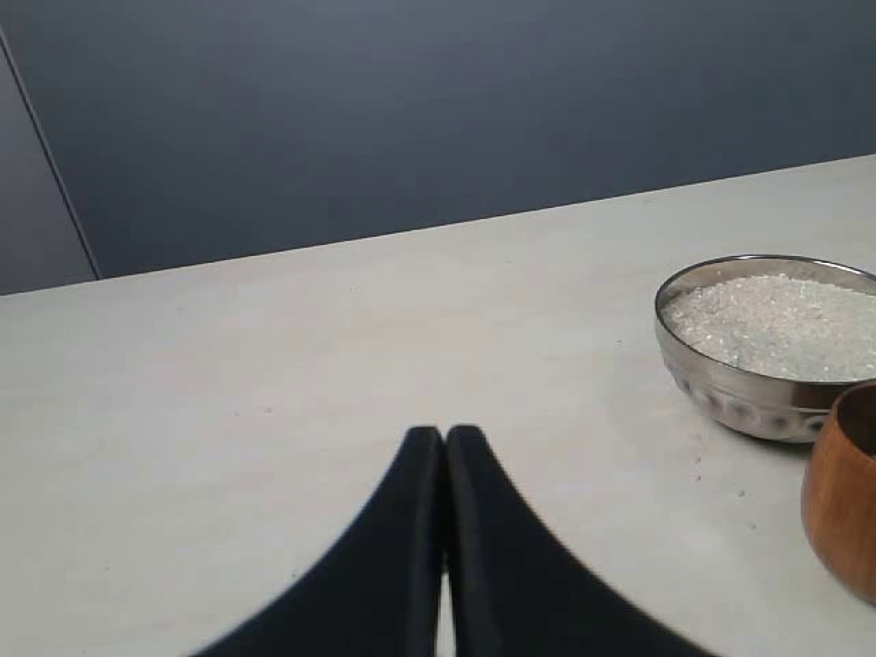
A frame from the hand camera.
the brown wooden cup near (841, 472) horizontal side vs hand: right
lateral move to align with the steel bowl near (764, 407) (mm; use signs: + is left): -161
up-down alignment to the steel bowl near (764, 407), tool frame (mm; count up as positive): -97
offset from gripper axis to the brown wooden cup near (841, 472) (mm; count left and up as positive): [-160, -88]
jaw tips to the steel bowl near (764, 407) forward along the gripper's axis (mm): 196
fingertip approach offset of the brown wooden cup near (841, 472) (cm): 12.9
